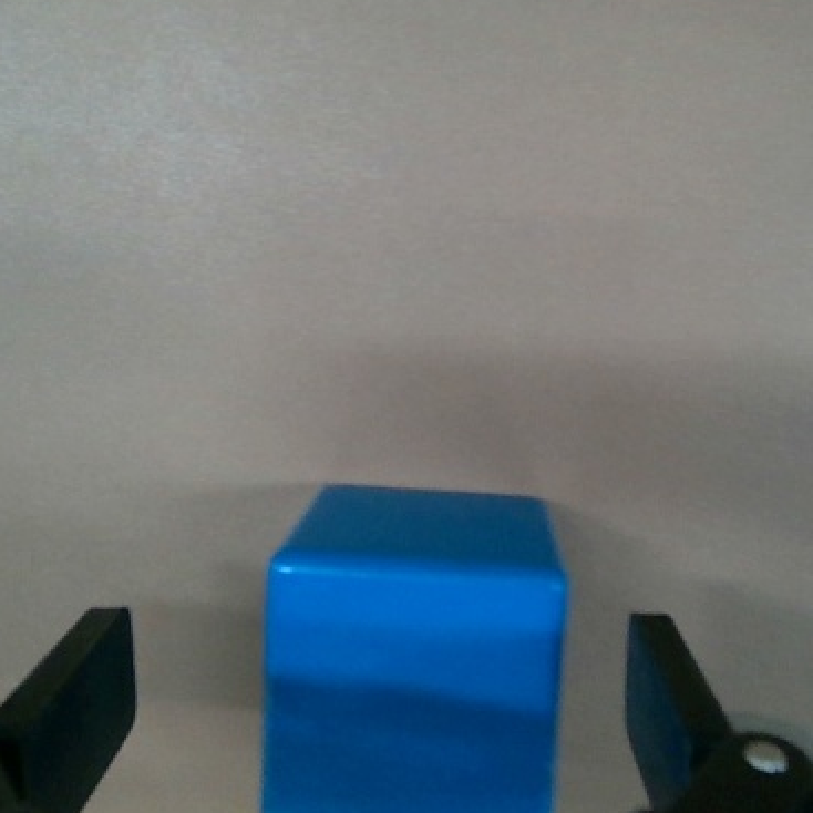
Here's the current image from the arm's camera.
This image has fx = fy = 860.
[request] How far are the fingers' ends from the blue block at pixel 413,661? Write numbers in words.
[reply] two centimetres
